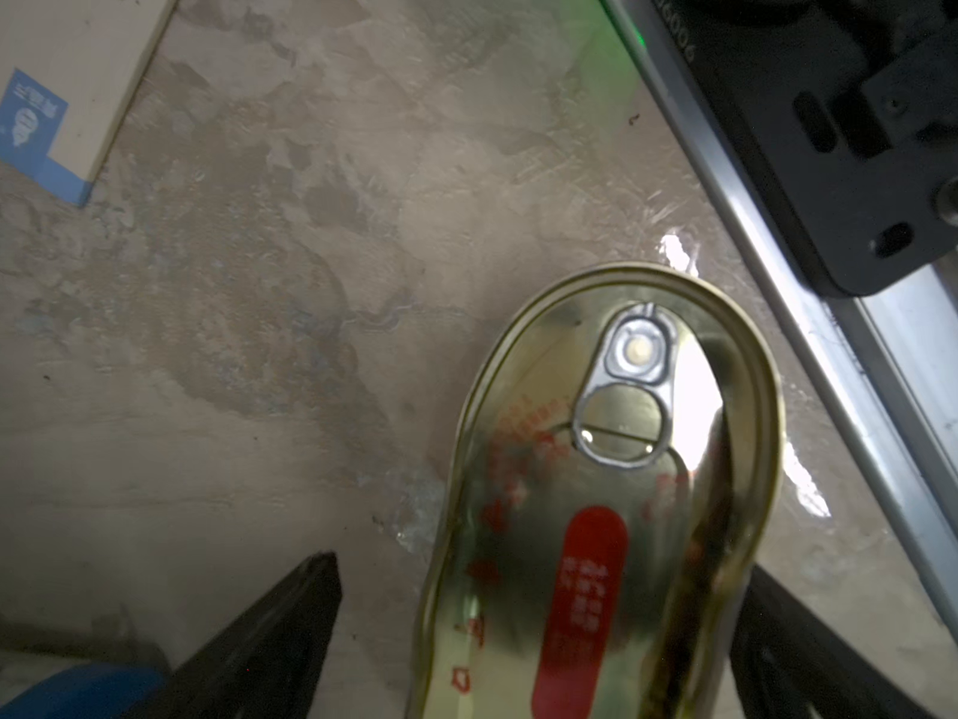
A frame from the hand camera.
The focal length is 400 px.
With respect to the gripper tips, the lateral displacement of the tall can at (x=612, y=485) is 15mm right.
